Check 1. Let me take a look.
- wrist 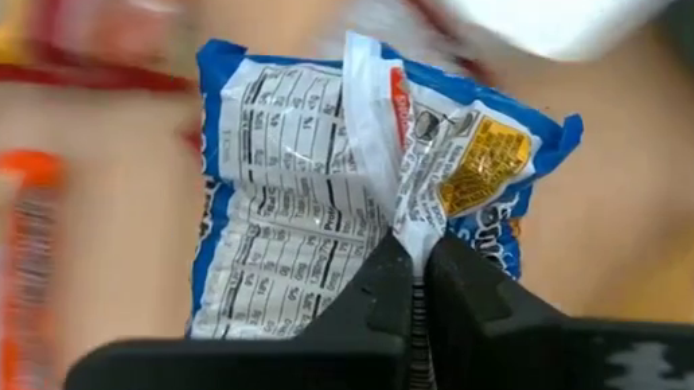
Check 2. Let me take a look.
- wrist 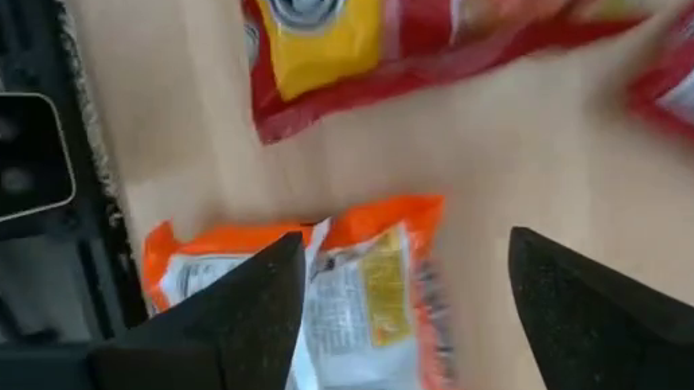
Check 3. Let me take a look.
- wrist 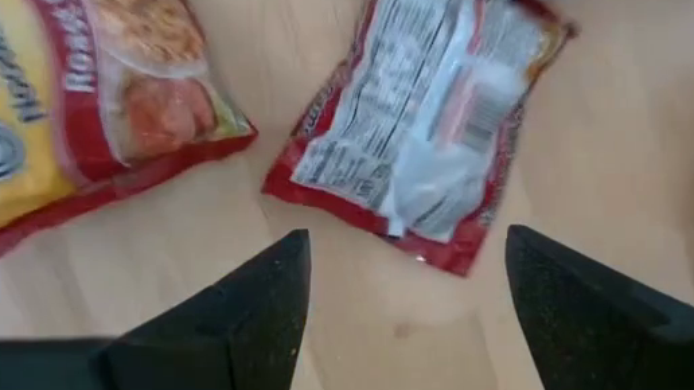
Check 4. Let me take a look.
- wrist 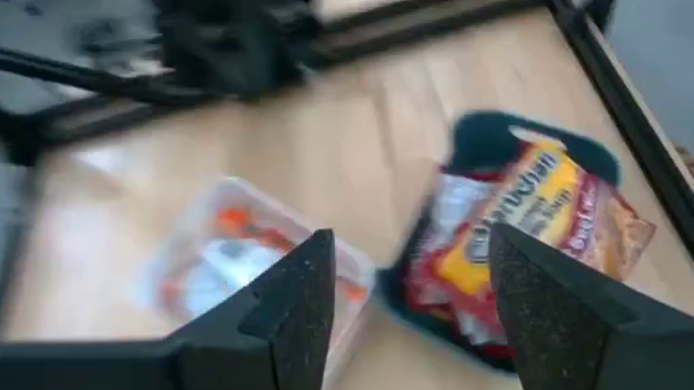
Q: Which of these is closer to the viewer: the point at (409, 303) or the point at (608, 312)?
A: point at (608, 312)
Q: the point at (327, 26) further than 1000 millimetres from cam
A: no
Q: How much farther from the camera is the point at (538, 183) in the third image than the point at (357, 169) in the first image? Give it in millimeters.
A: 144
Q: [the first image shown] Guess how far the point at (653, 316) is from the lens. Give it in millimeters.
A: 217
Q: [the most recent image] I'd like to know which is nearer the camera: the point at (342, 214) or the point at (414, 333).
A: point at (414, 333)
